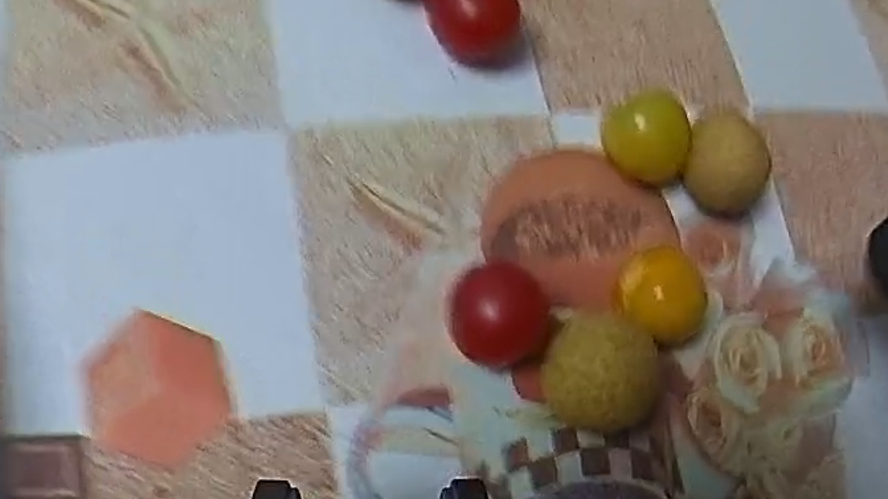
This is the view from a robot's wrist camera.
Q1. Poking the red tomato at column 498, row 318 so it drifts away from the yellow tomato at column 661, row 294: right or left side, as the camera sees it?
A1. Right.

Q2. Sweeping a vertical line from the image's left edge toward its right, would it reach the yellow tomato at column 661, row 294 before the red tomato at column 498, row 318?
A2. No.

